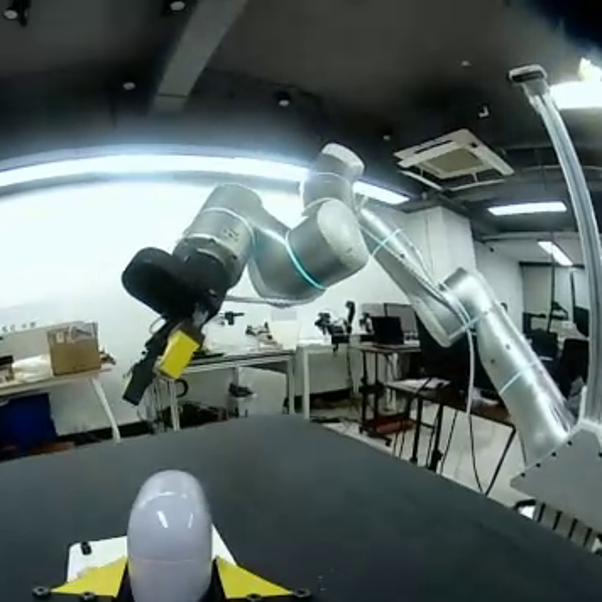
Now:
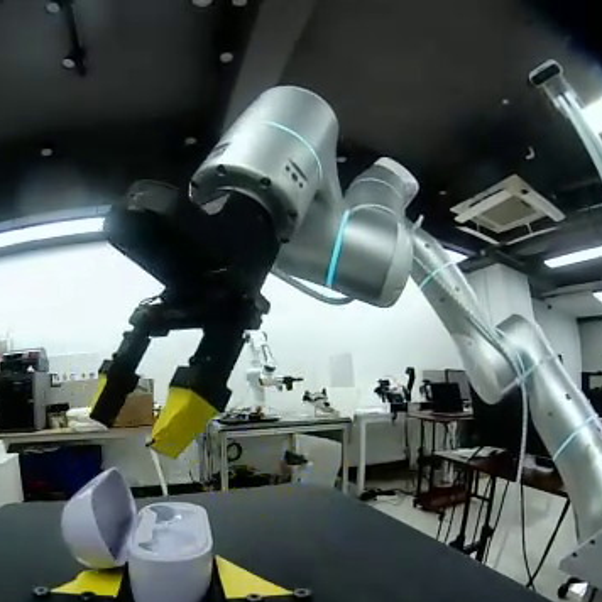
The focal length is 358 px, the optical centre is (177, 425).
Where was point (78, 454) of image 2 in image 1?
[27, 404]
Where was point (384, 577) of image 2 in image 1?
[370, 491]
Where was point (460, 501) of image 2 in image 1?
[407, 428]
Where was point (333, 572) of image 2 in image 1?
[328, 489]
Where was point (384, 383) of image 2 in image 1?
[325, 316]
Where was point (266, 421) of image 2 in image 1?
[210, 357]
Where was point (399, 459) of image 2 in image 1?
[343, 388]
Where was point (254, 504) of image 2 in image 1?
[235, 437]
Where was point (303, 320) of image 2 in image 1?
hidden
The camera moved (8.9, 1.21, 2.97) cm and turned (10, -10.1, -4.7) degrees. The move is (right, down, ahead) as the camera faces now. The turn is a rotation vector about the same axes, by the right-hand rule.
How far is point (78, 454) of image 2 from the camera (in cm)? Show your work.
Same point in image 1: (27, 404)
Lens distortion: too large to triangulate
Depth ≈ 274.4 cm
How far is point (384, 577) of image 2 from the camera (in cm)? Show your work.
Same point in image 1: (370, 491)
Lens distortion: too large to triangulate
Depth ≈ 31.9 cm
